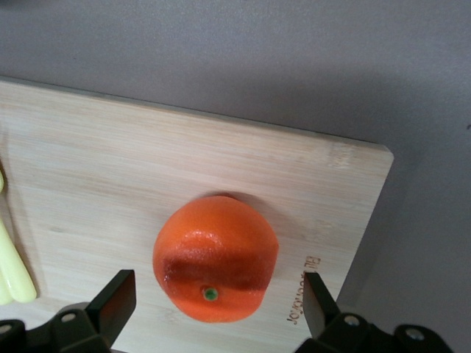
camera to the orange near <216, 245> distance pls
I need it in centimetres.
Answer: Around 14.7 cm.
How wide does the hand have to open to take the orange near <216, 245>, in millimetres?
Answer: My estimate is 69 mm.
